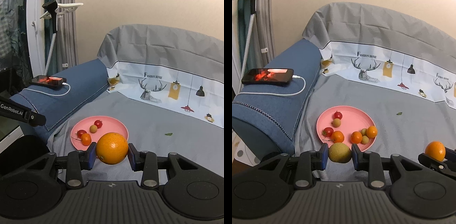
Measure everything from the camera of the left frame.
Q1. Estimate the camera's range to the plate at 114,123. (Unit: cm) Reply in plain English.
A1. 49.7 centimetres.

Q2. Tell me how far into the scene pixel 146,72 sits, measured from the camera. (Unit: cm) Reply in plain English.
A2. The depth is 76.6 centimetres.

Q3. Can you tell how far pixel 165,111 is from the camera? (Unit: cm) Reply in plain English.
A3. Close to 59.9 centimetres.

Q4. What's the distance from my viewpoint to pixel 75,128? (Unit: cm) Reply in plain English.
A4. Roughly 45.3 centimetres from the viewpoint.

Q5. Who's farther from the camera here, pixel 181,134 or pixel 131,57? Reply in plain English.
A5. Pixel 131,57 is deeper.

Q6. Depth estimate for pixel 14,184, please. (Unit: cm) Reply in plain English.
A6. Close to 4.4 centimetres.

Q7. How far into the scene is pixel 152,37, counting from the camera? (Unit: cm) Reply in plain English.
A7. Somewhere near 66.8 centimetres.

